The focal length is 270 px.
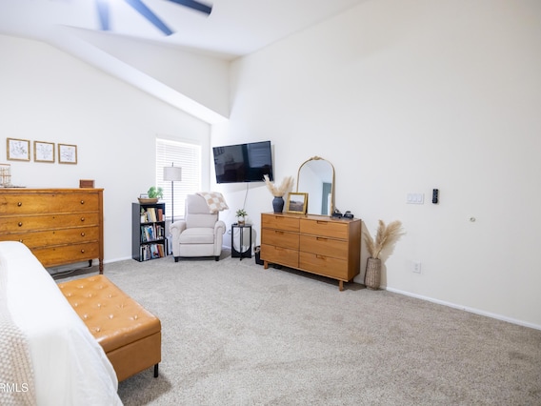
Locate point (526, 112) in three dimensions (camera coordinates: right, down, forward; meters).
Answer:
(2.27, -0.80, 2.47)

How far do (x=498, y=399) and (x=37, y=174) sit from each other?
5038 millimetres

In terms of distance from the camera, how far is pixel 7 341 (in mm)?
905

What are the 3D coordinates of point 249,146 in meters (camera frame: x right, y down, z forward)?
(-0.36, -0.94, 4.52)

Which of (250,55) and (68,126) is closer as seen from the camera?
(68,126)

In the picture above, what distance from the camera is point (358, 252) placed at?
11.3 feet

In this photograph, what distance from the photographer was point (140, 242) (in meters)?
4.23

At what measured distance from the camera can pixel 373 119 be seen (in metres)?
3.34

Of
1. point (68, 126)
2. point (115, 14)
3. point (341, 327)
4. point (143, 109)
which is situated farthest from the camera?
point (143, 109)

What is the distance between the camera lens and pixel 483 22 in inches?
103

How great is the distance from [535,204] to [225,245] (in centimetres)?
436

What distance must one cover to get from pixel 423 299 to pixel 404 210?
1.00 metres

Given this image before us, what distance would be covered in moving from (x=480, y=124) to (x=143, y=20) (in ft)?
12.4

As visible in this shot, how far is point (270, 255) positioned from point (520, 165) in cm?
289

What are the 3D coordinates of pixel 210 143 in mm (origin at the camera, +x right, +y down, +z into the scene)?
(-1205, -1203, 5483)

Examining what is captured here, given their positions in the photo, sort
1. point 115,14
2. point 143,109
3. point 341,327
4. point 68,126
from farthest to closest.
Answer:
point 143,109
point 68,126
point 115,14
point 341,327

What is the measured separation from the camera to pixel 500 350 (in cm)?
211

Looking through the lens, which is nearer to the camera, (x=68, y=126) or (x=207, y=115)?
(x=68, y=126)

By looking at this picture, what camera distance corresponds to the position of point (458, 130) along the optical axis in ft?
9.12

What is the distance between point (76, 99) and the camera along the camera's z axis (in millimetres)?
3798

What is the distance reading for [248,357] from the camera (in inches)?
76.2

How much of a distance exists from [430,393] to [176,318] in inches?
78.4
